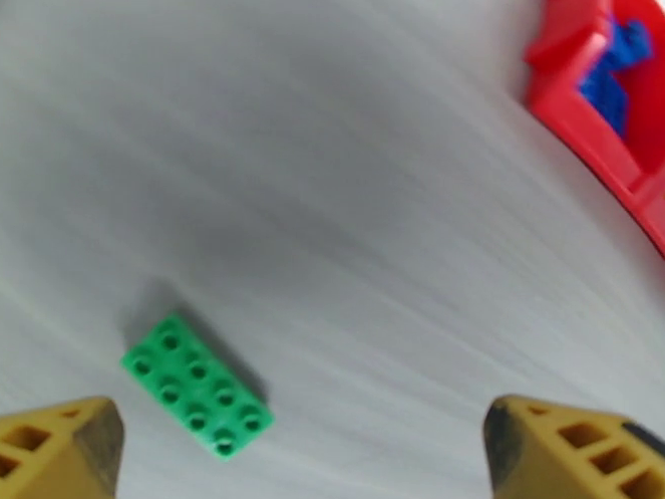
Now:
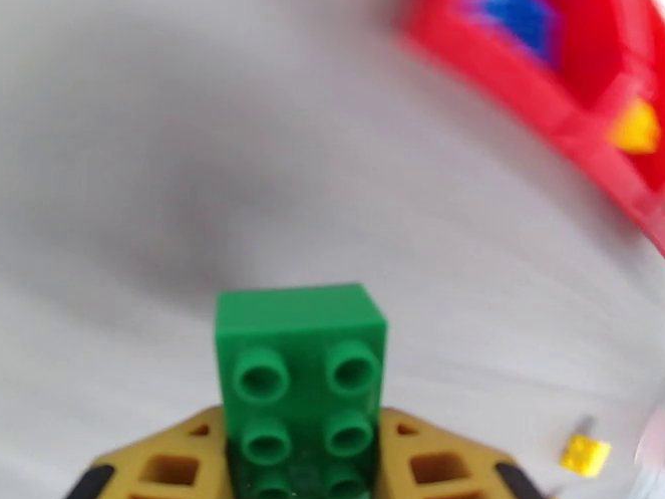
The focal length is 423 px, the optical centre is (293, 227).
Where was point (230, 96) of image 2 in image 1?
[415, 128]
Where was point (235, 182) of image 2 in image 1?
[415, 191]
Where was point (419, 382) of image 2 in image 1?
[515, 374]
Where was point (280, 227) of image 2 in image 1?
[441, 231]
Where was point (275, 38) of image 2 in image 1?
[445, 91]
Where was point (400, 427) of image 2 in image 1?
on the gripper
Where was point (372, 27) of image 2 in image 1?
[506, 94]
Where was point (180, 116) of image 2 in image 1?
[381, 135]
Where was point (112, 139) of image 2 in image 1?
[331, 140]
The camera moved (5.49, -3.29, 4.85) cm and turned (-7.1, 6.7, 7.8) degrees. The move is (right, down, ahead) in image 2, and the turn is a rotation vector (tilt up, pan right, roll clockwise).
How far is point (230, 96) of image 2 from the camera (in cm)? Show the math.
In image 1: (415, 128)
Lens distortion: too large to triangulate
Depth by eye ≈ 15.8 cm
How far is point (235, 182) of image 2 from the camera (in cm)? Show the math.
In image 1: (415, 191)
Lens distortion: small
Corrected for the turn = (415, 191) rotated by (7.1, -6.7, -7.8) degrees = (355, 126)
Shift in x = 355 − 235 = 120 px
Pixels from centre = 355 − 293 = 62 px
Depth = (focal length × move right − pixels from centre × move ahead) / shift = (423 × 5.49 − 62 × 4.85) / 120 = (2322.27 − 300.7) / 120 = 2021.57 / 120 = 16.8 cm
